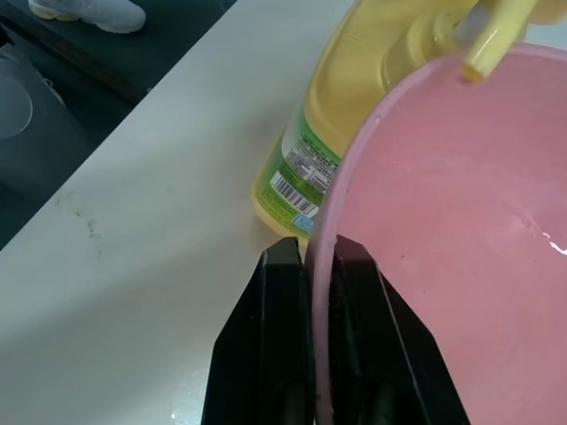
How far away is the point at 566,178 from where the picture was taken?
13.3cm

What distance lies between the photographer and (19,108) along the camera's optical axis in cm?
37.8

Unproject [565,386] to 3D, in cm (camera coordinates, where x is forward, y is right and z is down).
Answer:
(13.5, 9.7, 6.0)

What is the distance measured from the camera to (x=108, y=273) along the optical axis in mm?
226

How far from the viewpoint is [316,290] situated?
73 mm

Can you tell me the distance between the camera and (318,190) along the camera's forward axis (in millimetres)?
170

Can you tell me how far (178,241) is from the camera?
0.241m

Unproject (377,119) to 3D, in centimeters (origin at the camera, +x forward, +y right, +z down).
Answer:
(8.1, 1.9, -1.9)

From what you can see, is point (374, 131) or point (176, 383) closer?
point (374, 131)

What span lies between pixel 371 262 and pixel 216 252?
7.07 inches

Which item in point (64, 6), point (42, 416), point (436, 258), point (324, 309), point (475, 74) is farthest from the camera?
point (64, 6)

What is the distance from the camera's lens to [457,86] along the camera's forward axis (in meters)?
0.103

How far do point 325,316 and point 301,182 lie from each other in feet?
0.343

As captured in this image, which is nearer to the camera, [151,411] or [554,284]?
[554,284]

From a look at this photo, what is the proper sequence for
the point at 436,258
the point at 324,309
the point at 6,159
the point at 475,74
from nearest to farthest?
the point at 324,309 < the point at 475,74 < the point at 436,258 < the point at 6,159

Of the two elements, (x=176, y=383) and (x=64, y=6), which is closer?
(x=176, y=383)

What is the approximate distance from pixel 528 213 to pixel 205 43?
0.793ft

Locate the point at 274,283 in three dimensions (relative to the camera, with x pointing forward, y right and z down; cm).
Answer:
(7.0, -0.2, 1.2)

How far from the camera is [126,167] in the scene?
0.248 m

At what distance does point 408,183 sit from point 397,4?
2.42 inches

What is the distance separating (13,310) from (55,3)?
3.892ft

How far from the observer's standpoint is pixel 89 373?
0.209 metres

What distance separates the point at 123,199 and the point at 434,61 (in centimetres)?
19.6
